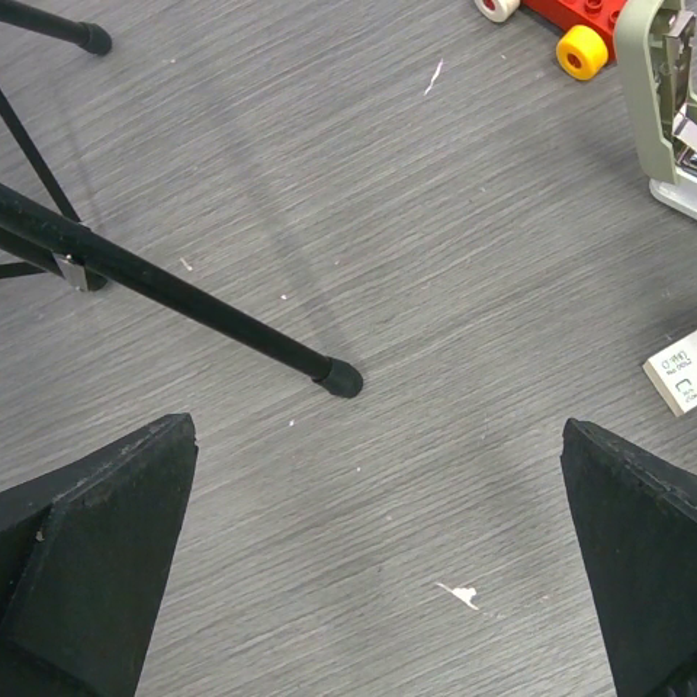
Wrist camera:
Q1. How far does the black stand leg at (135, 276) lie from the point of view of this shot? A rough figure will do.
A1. Looks like 24 cm.

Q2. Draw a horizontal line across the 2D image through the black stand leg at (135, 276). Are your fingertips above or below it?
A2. In the 2D image, the fingertips are below the black stand leg at (135, 276).

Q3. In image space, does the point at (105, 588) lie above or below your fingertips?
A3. In the 2D image, the point at (105, 588) is below the fingertips.

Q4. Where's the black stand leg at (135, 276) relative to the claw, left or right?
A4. I'm going with left.

